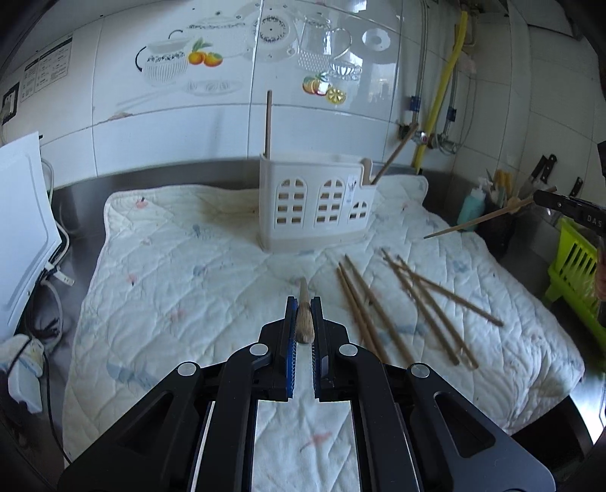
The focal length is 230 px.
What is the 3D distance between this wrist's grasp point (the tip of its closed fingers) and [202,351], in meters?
0.145

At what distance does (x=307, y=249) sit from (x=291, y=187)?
0.357 ft

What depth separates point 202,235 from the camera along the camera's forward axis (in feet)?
1.237

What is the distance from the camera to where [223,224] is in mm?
413

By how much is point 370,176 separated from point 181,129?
1.178ft

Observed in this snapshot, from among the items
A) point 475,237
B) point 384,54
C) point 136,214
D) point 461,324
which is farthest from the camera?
point 475,237

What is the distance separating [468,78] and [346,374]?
34.62 inches

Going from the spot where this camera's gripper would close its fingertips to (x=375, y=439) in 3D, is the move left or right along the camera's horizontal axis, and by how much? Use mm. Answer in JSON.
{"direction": "right", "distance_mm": 16}

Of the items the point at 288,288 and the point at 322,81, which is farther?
the point at 322,81

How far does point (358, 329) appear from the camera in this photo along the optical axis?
0.252 metres

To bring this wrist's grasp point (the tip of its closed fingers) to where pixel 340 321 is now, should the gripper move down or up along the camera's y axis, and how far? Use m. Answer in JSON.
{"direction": "down", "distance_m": 0.055}

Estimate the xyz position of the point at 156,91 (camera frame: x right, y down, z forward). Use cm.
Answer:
(-27.0, -27.8, 29.0)

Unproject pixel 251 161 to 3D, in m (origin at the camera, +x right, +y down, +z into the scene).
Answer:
(-0.103, -0.161, 0.420)

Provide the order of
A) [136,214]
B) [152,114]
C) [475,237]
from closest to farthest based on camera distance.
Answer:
[152,114], [136,214], [475,237]

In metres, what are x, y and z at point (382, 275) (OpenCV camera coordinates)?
(0.117, 0.046, 0.340)

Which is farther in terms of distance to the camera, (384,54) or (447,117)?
(447,117)

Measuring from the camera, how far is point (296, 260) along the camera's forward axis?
0.351 m

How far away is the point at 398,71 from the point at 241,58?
0.366 meters

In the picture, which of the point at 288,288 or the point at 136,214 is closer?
the point at 288,288

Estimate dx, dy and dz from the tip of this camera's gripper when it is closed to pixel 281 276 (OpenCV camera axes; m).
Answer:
(-0.032, 0.008, 0.185)

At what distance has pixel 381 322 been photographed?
262 millimetres

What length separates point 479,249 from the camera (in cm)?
42.9

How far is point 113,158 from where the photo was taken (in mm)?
318

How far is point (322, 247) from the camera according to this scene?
0.388m

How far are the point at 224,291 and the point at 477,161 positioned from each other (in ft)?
2.537

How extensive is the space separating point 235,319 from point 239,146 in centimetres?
32.8

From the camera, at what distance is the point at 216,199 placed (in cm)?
41.3
